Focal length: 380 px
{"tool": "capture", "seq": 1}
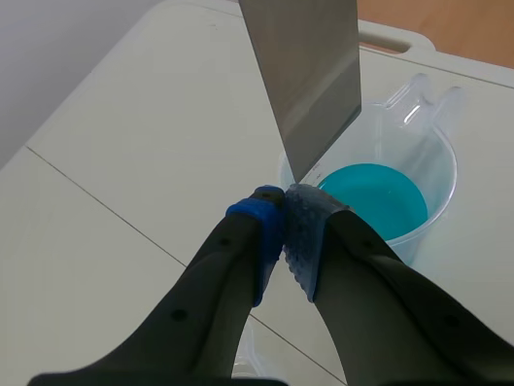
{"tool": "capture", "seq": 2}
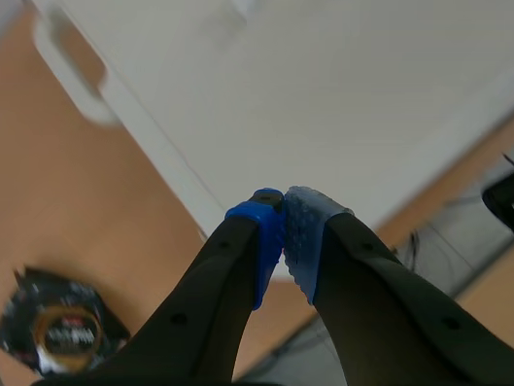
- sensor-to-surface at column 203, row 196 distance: 10.2in.
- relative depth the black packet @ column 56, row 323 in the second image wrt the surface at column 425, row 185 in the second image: 11.6in.
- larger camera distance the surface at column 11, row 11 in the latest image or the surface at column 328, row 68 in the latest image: The surface at column 11, row 11 in the latest image.
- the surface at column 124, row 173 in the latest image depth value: 21.7in.
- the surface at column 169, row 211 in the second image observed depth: 20.7in.
